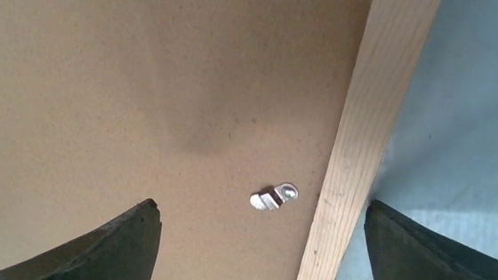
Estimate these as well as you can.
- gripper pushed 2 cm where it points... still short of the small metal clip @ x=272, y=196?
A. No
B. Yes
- A
